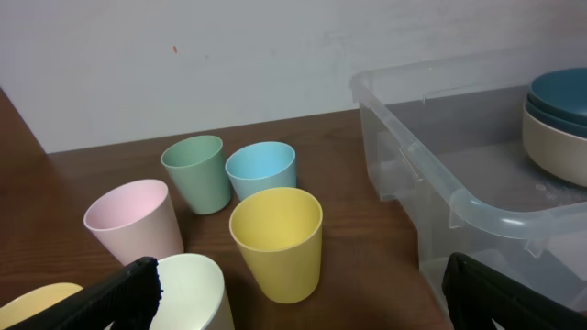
- is the point at (164, 162) closer than 0.9 metres to the camera
Write 1 for yes and 0 for no.
- 1
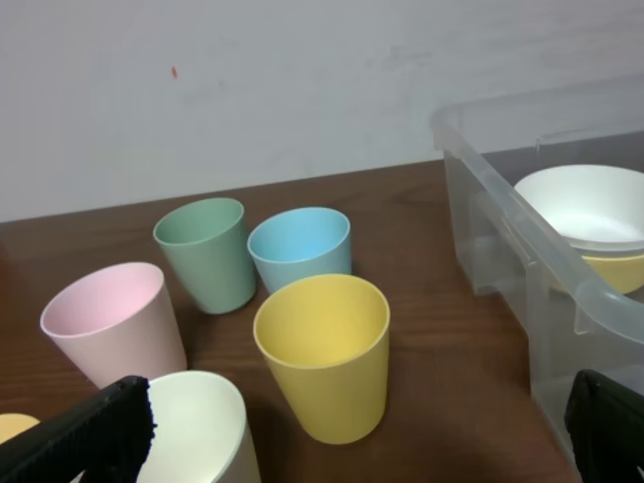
- is the point at (236, 424) closer than 0.13 metres to the camera
Write 1 for yes and 0 for no.
- 0
